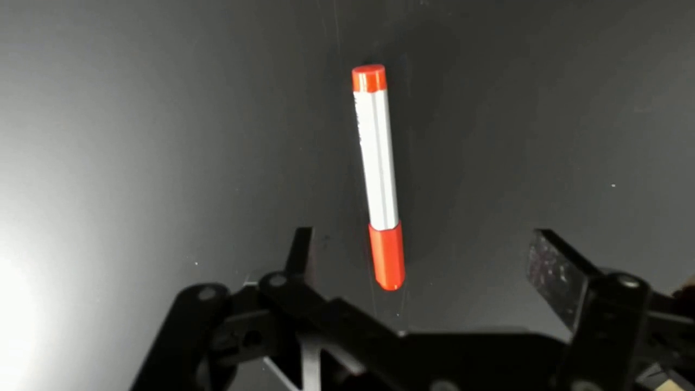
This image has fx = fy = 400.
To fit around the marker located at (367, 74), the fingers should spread 1.6 centimetres.
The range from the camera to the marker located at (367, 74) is 18.9 centimetres.
